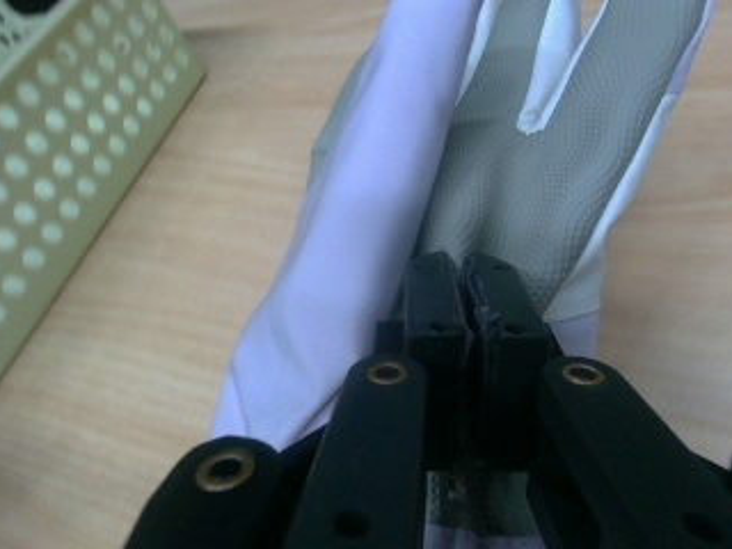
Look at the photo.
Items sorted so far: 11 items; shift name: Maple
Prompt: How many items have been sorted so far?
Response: 11 items have been sorted so far.

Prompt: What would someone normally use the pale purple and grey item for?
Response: Protecting the hands

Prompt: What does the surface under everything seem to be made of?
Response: It seems to be made of light wood or a wood-look laminate.

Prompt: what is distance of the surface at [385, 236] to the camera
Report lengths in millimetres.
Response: It's 98mm away.

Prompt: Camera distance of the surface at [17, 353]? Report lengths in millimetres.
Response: Around 248mm.

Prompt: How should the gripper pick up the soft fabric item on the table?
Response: Pinch a fold of fabric gently

